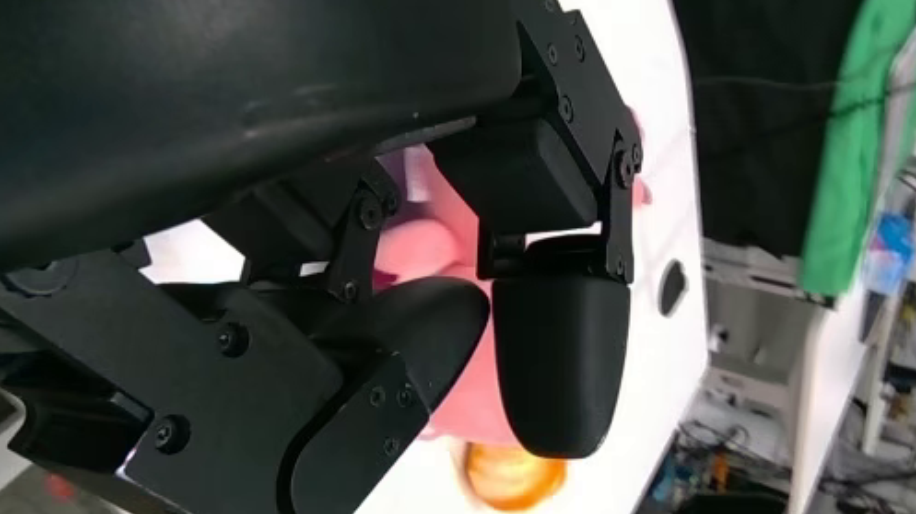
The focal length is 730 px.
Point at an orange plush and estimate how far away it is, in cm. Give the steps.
Pixel: (515, 476)
Endpoints: (459, 464), (556, 493)
Apparent size = √((556 - 459)² + (493 - 464)²) = 101 px
Physical size ≈ 6.9 cm
Distance = focal length × physical size / apparent size = 730 × 6.9 / 101 = 49.9 cm
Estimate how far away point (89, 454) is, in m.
0.07
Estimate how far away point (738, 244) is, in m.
1.11
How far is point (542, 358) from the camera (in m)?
0.14
